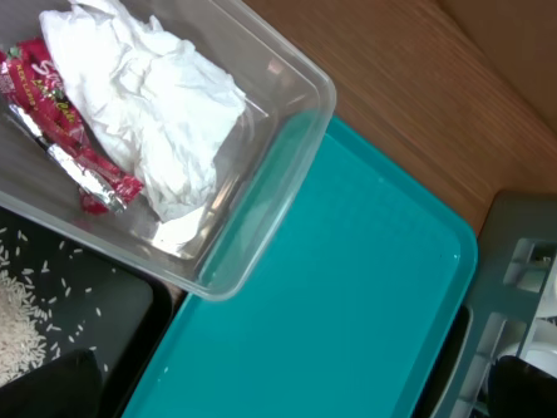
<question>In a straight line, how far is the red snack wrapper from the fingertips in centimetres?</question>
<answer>28.9 cm</answer>
